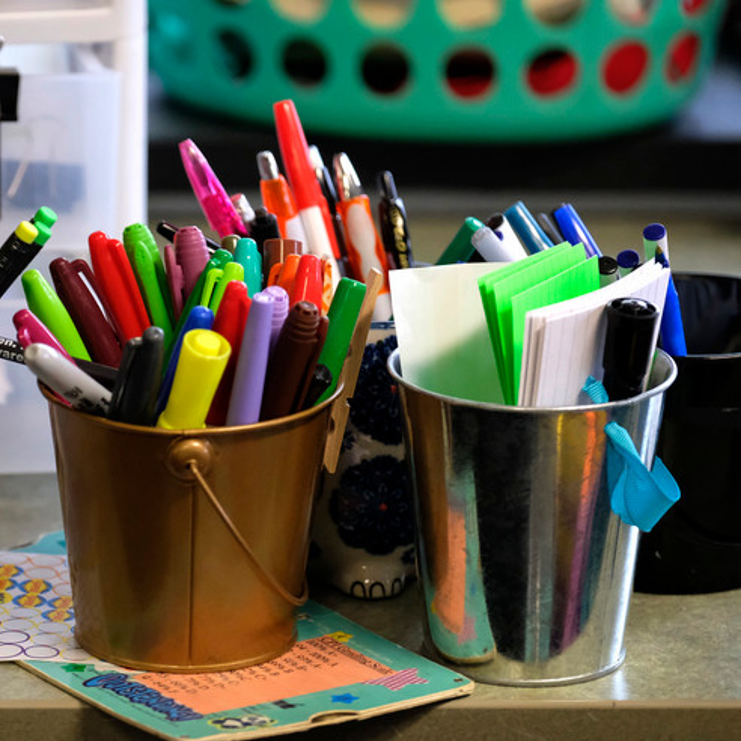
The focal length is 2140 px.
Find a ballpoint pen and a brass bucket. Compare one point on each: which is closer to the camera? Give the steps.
Ballpoint pen: at (362, 232), depth ≈ 88.7 cm
Brass bucket: at (187, 536), depth ≈ 79.4 cm
Compare the depths: 79.4 < 88.7
Answer: brass bucket
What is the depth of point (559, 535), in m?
0.79
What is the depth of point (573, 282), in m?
0.80
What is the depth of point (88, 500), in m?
0.81
